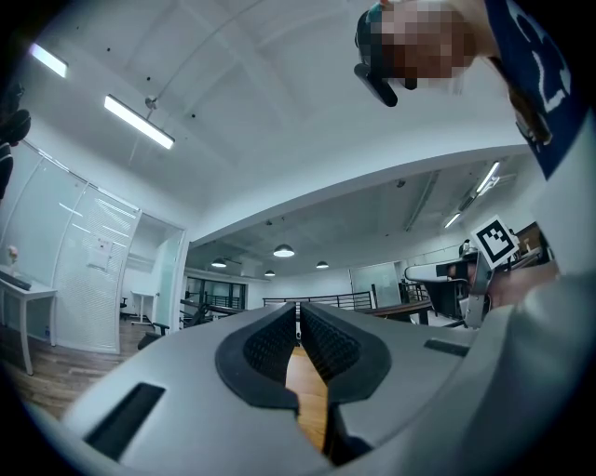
In the actual world, the point at x=203, y=283 is how far from the point at x=286, y=224? A rough figure will do. Reply in plain English. Answer: Straight-line distance, the point at x=203, y=283 to the point at x=286, y=224: 5.3 metres.
In the actual world, the point at x=375, y=205 is how far from the point at x=288, y=149? A rough figure will do. Reply in plain English. Answer: Straight-line distance, the point at x=375, y=205 to the point at x=288, y=149: 3.6 metres.
In the actual world, the point at x=298, y=269 is how far from the point at x=232, y=260? A rough figure will do. Reply in plain English. Answer: Straight-line distance, the point at x=298, y=269 to the point at x=232, y=260: 3.4 metres.
Depth check: is the point at x=375, y=205 in front of the point at x=240, y=268 from the camera's point of view? Answer: yes
Which is at a greater distance from the camera, the point at x=232, y=260 or the point at x=298, y=269? Answer in a sentence. Answer: Checking the point at x=232, y=260 against the point at x=298, y=269, the farther from the camera turns out to be the point at x=298, y=269.
